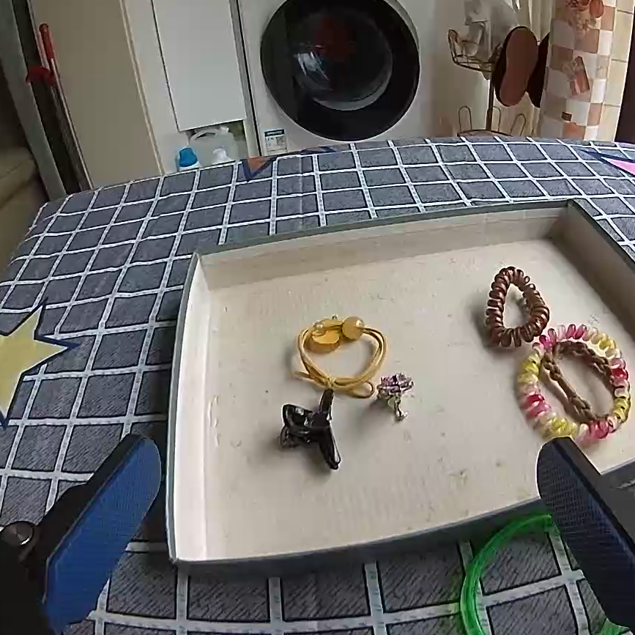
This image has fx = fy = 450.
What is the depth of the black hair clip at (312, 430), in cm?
22.1
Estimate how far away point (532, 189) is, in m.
0.401
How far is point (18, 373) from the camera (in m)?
0.268
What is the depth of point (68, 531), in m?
0.065
